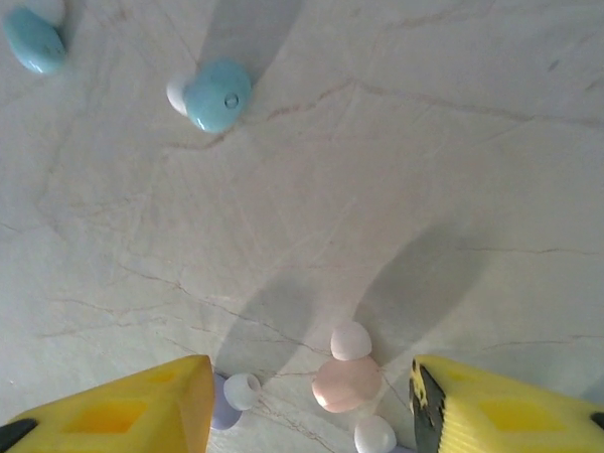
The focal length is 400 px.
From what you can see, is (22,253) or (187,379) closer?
(187,379)

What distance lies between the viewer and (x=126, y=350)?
16.3 centimetres

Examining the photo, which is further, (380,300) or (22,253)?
(22,253)

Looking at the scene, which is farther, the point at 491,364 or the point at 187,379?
the point at 491,364

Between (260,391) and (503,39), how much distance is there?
0.130 meters

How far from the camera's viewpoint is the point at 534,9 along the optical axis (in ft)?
0.296

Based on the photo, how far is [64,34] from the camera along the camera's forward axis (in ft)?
0.466

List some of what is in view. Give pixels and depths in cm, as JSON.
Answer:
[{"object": "pink earbud", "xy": [347, 382], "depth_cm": 12.0}]

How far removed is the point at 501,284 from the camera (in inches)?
4.11

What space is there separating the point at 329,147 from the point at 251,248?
0.042m

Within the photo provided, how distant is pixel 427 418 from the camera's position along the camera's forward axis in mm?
81

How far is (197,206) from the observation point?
13.6 centimetres

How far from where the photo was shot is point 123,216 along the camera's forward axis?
0.489 feet

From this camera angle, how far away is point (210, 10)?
4.71 inches

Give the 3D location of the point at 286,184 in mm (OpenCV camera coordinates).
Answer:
(-5, -13, 122)

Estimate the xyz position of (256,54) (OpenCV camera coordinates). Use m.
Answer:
(-0.014, -0.051, 0.117)

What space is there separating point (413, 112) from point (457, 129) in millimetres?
12

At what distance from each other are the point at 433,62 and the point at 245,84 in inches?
2.03
